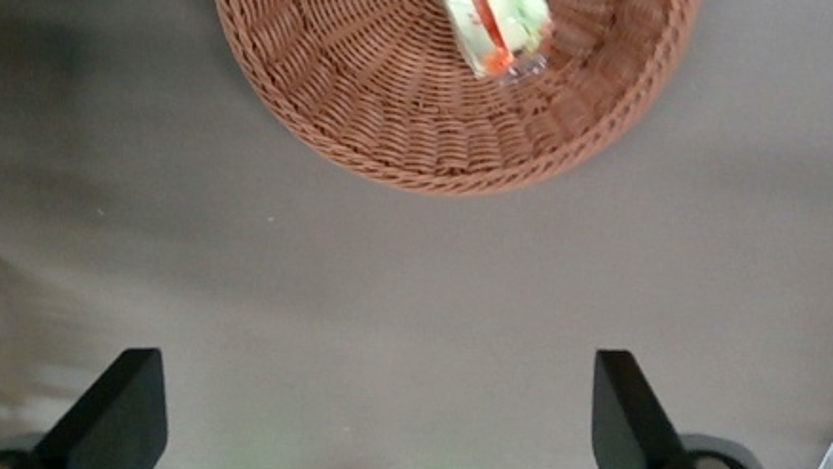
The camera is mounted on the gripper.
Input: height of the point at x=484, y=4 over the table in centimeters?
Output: 11.1
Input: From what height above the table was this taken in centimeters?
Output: 49.3
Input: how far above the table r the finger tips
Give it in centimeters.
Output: 36.1
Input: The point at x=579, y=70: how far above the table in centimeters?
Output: 1.7
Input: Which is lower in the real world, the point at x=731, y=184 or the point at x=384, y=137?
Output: point at x=731, y=184
